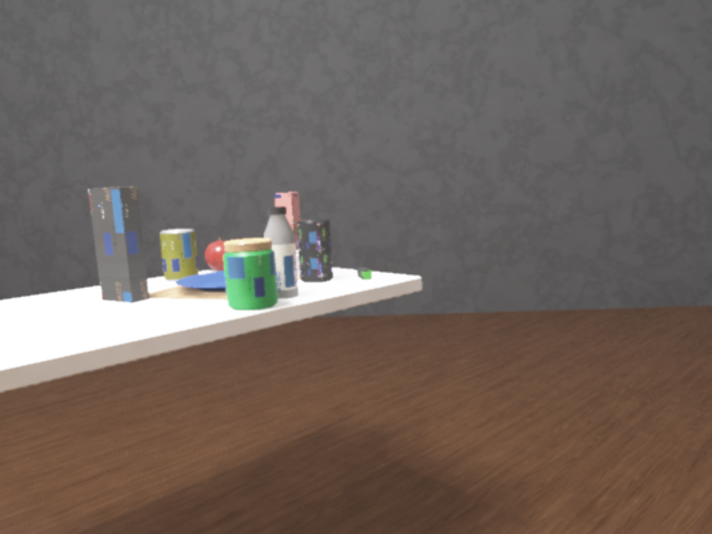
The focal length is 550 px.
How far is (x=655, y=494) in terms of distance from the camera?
1.401m

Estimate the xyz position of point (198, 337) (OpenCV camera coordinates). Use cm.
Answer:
(-22.2, 9.9, 75.9)

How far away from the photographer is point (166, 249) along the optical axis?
3.834 feet

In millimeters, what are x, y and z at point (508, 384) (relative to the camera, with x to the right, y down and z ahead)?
(614, 475, 2223)

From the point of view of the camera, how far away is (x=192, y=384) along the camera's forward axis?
238.8 cm

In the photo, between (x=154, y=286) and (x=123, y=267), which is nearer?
(x=123, y=267)

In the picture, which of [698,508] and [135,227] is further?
[698,508]

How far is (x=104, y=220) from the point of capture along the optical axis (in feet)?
3.117

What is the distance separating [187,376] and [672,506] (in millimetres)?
1936

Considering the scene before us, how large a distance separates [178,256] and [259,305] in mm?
417

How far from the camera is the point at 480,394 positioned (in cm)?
212.2

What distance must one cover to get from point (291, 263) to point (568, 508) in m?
0.978

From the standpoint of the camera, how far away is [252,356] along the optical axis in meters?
2.772

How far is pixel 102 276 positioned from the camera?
97.8 centimetres

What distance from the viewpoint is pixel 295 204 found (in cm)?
128.8

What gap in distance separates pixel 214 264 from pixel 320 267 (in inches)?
13.90

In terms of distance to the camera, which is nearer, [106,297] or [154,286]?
[106,297]
